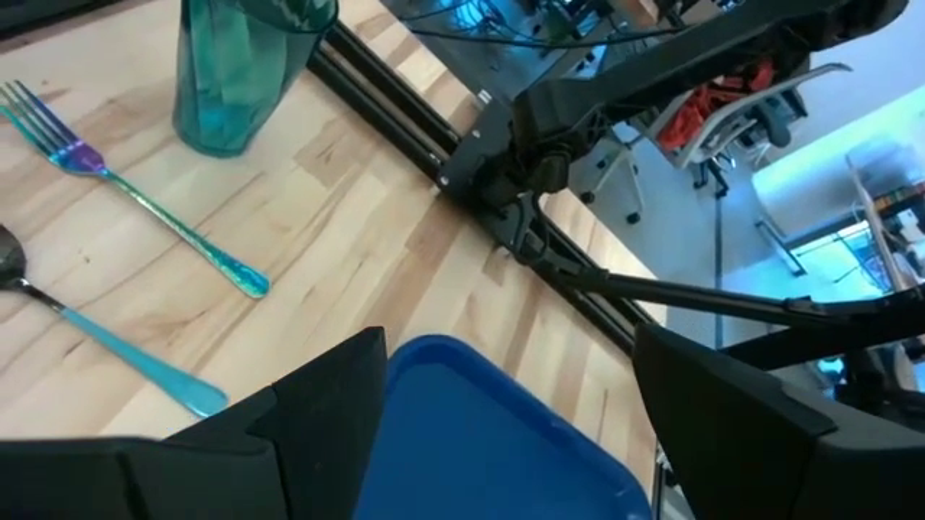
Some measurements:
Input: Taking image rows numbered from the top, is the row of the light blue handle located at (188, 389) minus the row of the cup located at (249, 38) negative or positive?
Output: positive
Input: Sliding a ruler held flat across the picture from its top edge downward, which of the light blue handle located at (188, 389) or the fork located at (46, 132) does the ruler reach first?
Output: the fork
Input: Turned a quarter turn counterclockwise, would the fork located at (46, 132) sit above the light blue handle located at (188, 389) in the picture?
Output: no
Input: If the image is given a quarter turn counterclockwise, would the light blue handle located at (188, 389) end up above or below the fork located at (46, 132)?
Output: above
